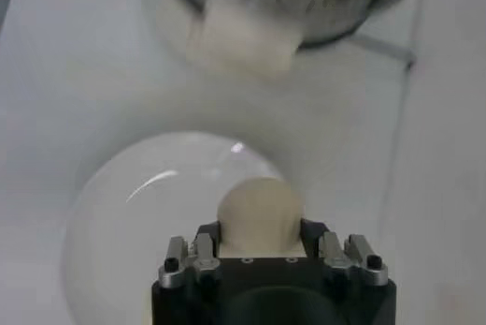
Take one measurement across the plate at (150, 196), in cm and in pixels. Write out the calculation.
Actual span ≈ 27.6 cm
Edge pixels: (67, 301), (224, 138)
Span in the image = √((224 − 67)² + (301 − 138)²) = 226 px
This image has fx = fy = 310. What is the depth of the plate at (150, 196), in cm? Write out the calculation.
Distance = focal length × actual span ÷ span in the image = 310 × 27.6 ÷ 226 = 37.9 cm
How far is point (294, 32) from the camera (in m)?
0.258
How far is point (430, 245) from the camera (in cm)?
54.4
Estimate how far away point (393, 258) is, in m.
0.523
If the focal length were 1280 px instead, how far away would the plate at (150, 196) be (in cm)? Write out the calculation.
Distance = focal length × actual span ÷ span in the image = 1280 × 27.6 ÷ 226 = 156.3 cm
